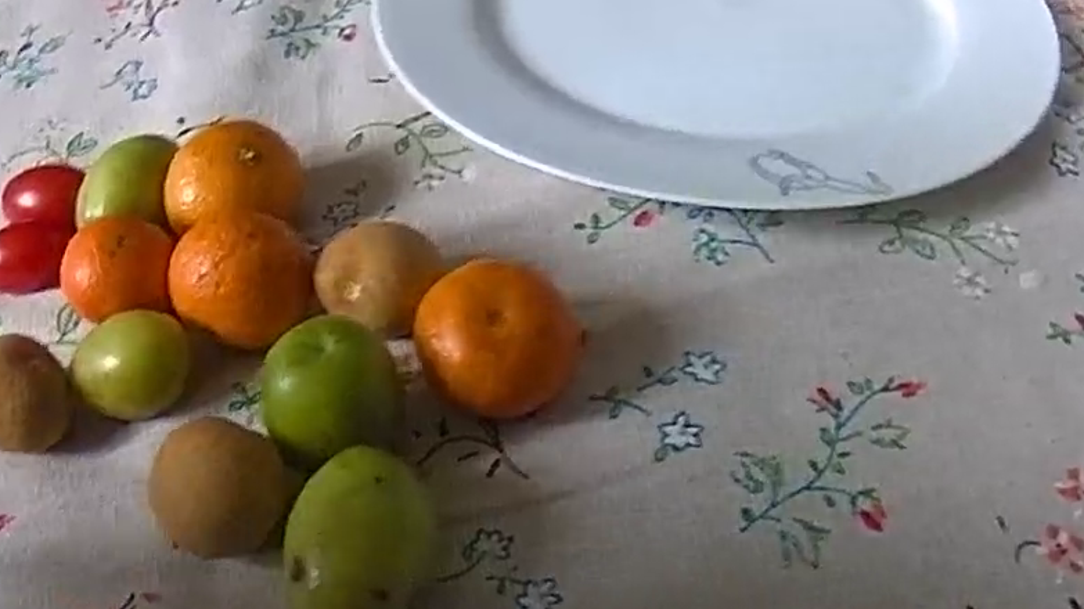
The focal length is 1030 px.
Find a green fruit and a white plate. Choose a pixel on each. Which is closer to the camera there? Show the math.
Green fruit: at (359, 547), depth ≈ 17.6 cm
White plate: at (716, 17), depth ≈ 28.7 cm
Depths: 17.6 < 28.7
Closer to the camera: green fruit
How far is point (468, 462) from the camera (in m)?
0.212
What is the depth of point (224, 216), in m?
0.217
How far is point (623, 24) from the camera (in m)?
0.286
